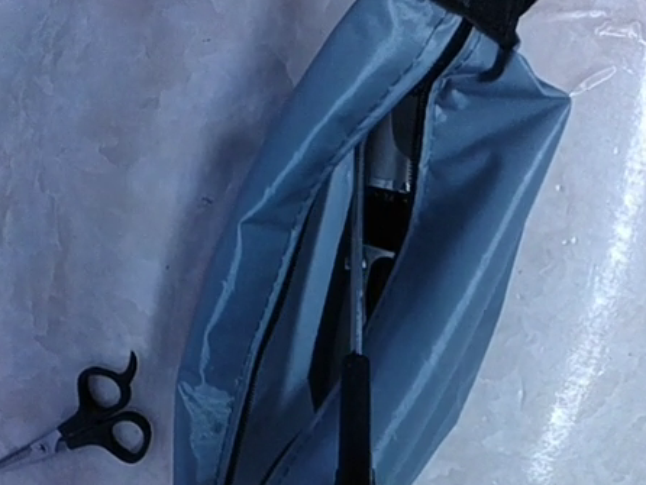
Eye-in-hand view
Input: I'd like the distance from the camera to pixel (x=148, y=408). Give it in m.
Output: Estimated at 0.239 m.
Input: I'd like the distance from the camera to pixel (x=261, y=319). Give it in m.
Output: Estimated at 0.142 m.
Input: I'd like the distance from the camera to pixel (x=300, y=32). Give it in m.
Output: Estimated at 0.209 m.
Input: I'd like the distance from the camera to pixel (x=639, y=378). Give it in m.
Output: Estimated at 0.194 m.
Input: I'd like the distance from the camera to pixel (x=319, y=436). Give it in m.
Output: Estimated at 0.133 m.
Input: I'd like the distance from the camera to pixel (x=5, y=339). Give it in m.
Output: Estimated at 0.255 m.
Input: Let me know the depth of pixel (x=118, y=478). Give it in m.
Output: It's about 0.247 m away.
